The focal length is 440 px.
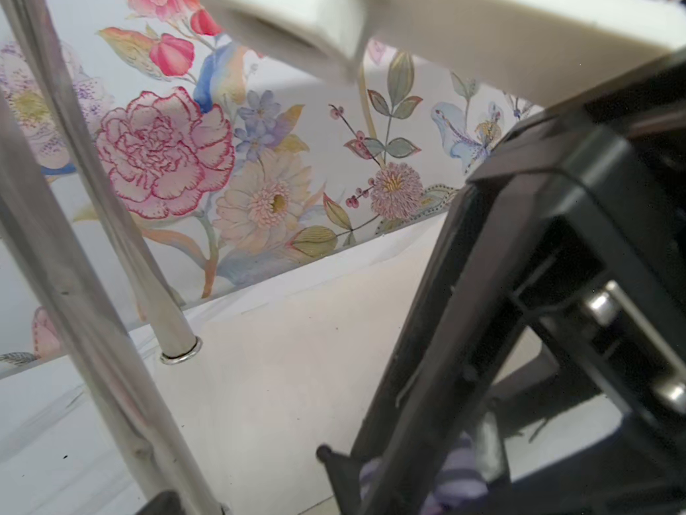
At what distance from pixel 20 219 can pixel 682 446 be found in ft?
0.612

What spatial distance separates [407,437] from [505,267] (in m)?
0.038

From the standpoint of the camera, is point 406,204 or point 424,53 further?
point 406,204

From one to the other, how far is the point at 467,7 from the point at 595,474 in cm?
8.6

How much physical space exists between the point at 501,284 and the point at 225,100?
0.532m

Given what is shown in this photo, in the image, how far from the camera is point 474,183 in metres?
0.110

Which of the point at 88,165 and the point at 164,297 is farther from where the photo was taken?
the point at 164,297

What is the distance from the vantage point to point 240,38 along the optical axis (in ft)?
0.303

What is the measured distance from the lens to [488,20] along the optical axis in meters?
0.076

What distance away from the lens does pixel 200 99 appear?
540 millimetres

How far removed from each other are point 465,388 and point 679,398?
3.7 cm

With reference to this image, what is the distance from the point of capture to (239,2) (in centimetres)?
7.9

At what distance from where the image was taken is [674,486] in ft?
0.246

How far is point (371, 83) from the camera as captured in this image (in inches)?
23.94

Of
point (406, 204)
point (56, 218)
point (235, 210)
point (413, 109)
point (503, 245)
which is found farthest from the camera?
point (406, 204)

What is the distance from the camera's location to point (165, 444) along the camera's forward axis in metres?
0.210

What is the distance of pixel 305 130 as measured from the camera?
59.6 cm

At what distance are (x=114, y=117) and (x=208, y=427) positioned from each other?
0.357m

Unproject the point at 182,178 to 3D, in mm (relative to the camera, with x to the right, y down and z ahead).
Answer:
(-184, -87, 559)

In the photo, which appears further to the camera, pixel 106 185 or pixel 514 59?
pixel 106 185

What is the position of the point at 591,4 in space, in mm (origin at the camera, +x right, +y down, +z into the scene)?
(40, -38, 67)

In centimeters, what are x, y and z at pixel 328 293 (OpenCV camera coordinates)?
(-1.0, 3.0, 40.4)

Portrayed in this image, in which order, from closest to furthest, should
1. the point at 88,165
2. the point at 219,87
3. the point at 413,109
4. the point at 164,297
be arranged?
1. the point at 88,165
2. the point at 164,297
3. the point at 219,87
4. the point at 413,109
